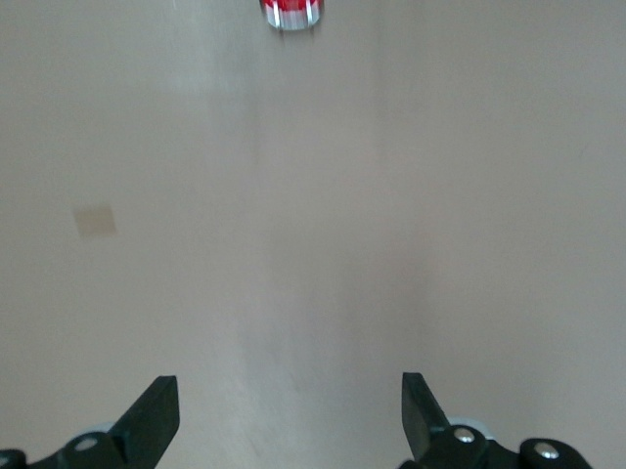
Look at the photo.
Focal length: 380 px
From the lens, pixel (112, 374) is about 32.6 cm away.
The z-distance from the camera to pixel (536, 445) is 9.7 cm.
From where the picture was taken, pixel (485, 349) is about 35.3 cm away.
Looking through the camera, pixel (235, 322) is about 32.8 cm away.
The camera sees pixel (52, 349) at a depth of 31.8 cm.
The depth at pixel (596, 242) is 34.5 cm.
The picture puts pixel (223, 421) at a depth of 34.2 cm.
